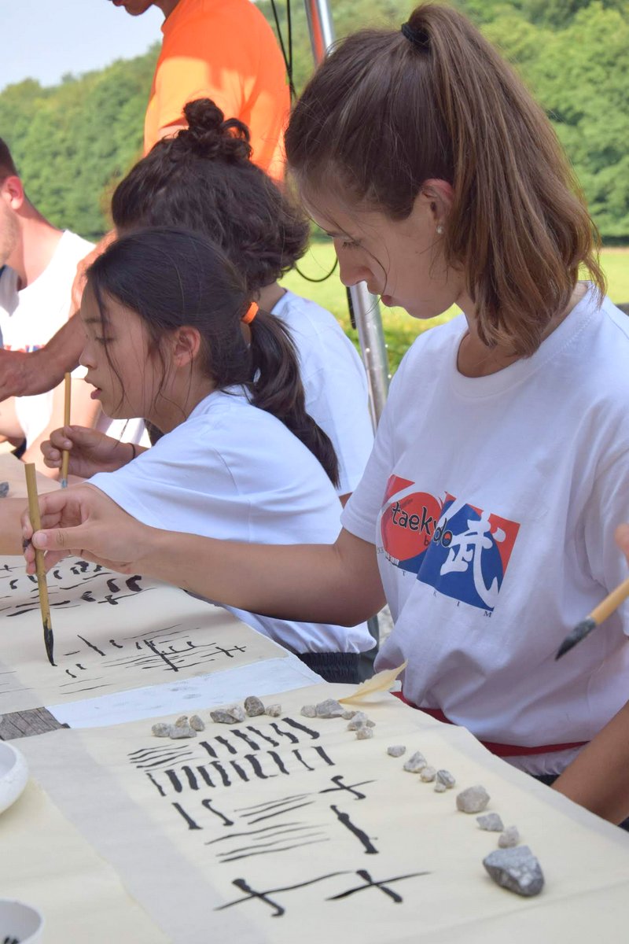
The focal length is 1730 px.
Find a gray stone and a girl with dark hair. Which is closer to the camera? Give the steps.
Gray stone: at (516, 870), depth ≈ 138.8 cm
Girl with dark hair: at (213, 414), depth ≈ 229.3 cm
Compare the depths: 138.8 < 229.3
Answer: gray stone
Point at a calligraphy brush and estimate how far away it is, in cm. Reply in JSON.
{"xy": [39, 561], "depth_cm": 199.3}
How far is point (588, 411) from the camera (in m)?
1.751
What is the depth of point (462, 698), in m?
1.837
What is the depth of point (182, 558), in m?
2.083
